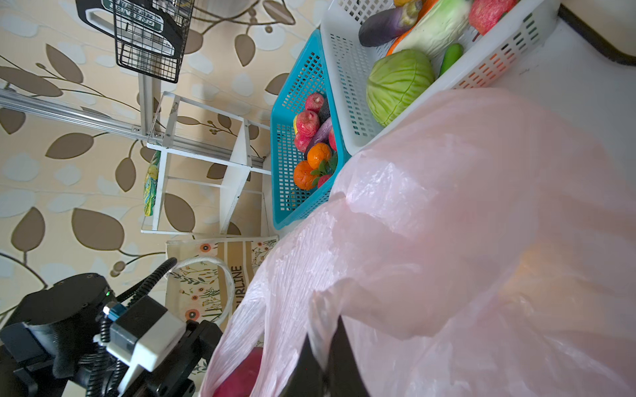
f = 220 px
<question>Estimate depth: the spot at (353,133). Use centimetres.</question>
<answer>That's 32.4 centimetres.</answer>
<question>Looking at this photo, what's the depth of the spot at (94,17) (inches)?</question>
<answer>Close to 13.2 inches.</answer>
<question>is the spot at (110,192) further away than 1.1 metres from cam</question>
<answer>No</answer>
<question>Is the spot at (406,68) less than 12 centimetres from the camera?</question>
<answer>No</answer>
